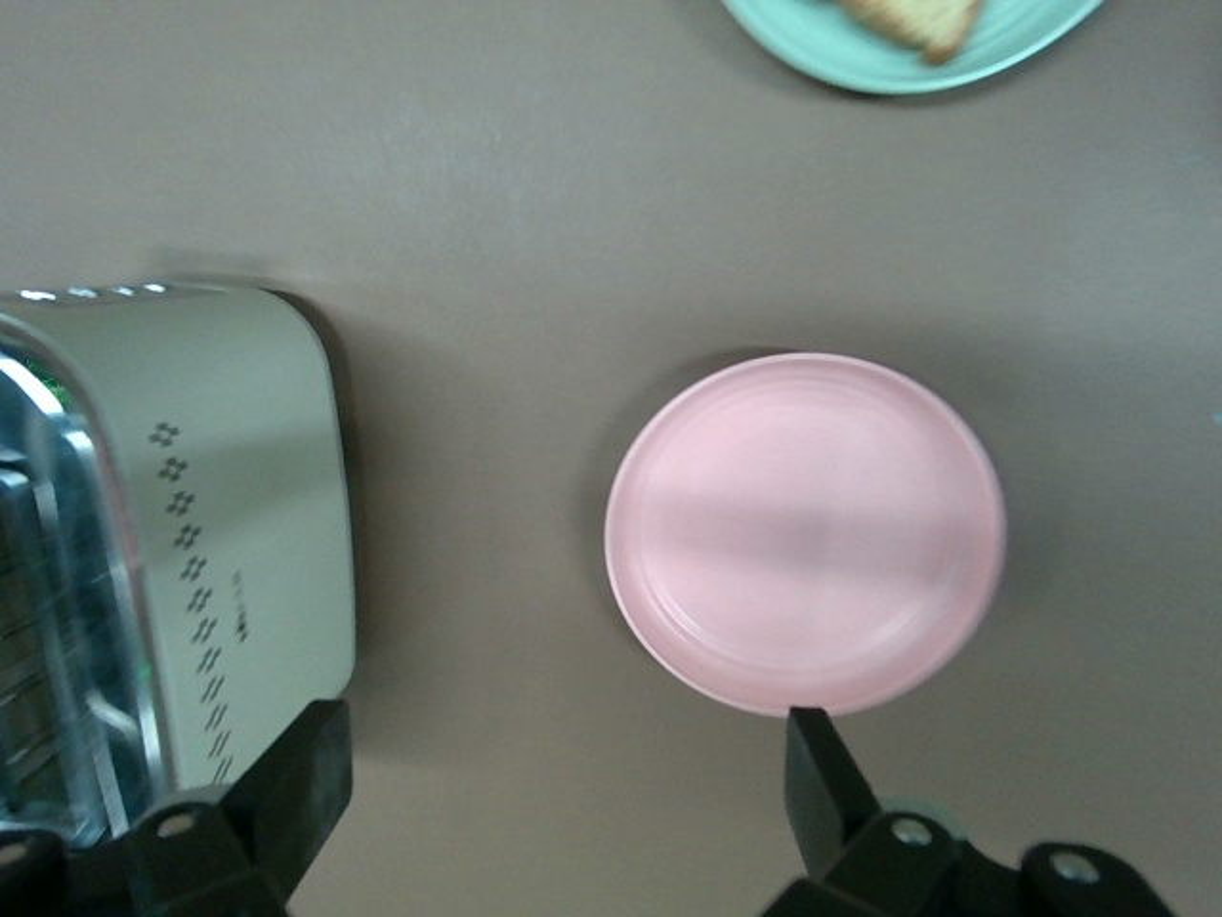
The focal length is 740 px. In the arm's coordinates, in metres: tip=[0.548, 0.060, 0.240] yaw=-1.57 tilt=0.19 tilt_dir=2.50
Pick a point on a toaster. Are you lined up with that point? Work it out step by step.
Toaster: at (176, 533)
Spot straight below the gripper: (647, 477)
Gap right in the picture: about -0.164 m
Gap up in the picture: about 0.014 m (measured parallel to the ground, though from here the point appears below the landing spot)
Picture right, in the arm's axes = (cos(yaw), sin(yaw)) = (cos(-1.57), sin(-1.57)) = (0.001, -1.000)
Picture up, in the arm's axes = (-sin(yaw), cos(yaw)) = (1.000, 0.001)
Move = gap right * picture right + gap up * picture up = -0.164 * (0.001, -1.000) + 0.014 * (1.000, 0.001) = (0.014, 0.164) m
Goal = tip + move = (0.548, 0.060) + (0.014, 0.164) = (0.562, 0.224) m
Distance to move = sqrt(0.014^2 + 0.164^2) = 0.165 m
Lined up (within 0.02 m)? 0.165 >= 0.02, so no
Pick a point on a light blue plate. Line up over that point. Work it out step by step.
Light blue plate: at (812, 37)
Spot straight below the gripper: (647, 477)
Gap right in the picture: about 0.075 m
Gap up in the picture: about 0.206 m
Picture right, in the arm's axes = (cos(yaw), sin(yaw)) = (cos(-1.57), sin(-1.57)) = (0.001, -1.000)
Picture up, in the arm's axes = (-sin(yaw), cos(yaw)) = (1.000, 0.001)
Move = gap right * picture right + gap up * picture up = 0.075 * (0.001, -1.000) + 0.206 * (1.000, 0.001) = (0.206, -0.075) m
Goal = tip + move = (0.548, 0.060) + (0.206, -0.075) = (0.754, -0.015) m
Distance to move = sqrt(0.206^2 + (-0.075)^2) = 0.219 m
Lined up to begin with (within 0.02 m)? 0.219 >= 0.02, so no
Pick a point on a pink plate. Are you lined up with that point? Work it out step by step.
Pink plate: at (808, 514)
Spot straight below the gripper: (647, 477)
Gap right in the picture: about 0.085 m
Gap up in the picture: about -0.021 m
Picture right, in the arm's axes = (cos(yaw), sin(yaw)) = (cos(-1.57), sin(-1.57)) = (0.001, -1.000)
Picture up, in the arm's axes = (-sin(yaw), cos(yaw)) = (1.000, 0.001)
Move = gap right * picture right + gap up * picture up = 0.085 * (0.001, -1.000) + (-0.021) * (1.000, 0.001) = (-0.021, -0.085) m
Goal = tip + move = (0.548, 0.060) + (-0.021, -0.085) = (0.527, -0.025) m
Distance to move = sqrt((-0.021)^2 + (-0.085)^2) = 0.088 m
Lined up (within 0.02 m)? 0.088 >= 0.02, so no
